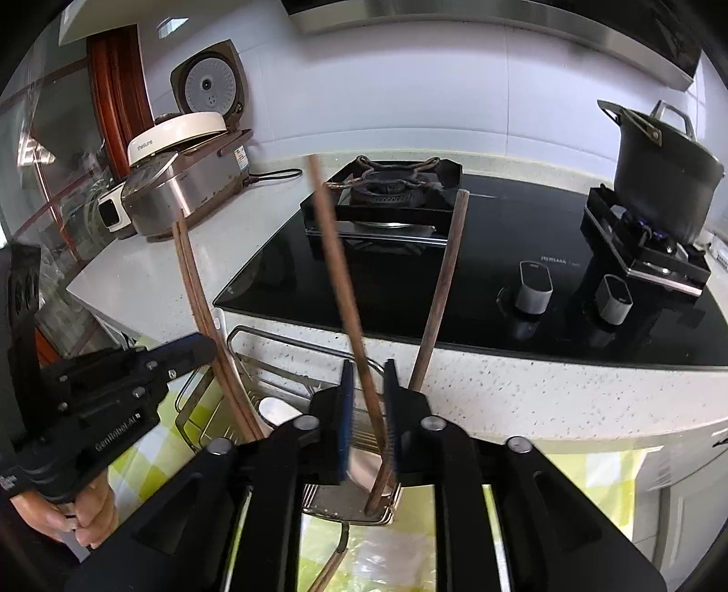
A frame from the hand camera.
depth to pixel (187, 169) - 0.444 m
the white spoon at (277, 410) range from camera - 0.169 m
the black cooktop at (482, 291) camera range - 0.271 m
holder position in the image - (351, 508)
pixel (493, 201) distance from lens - 0.426 m
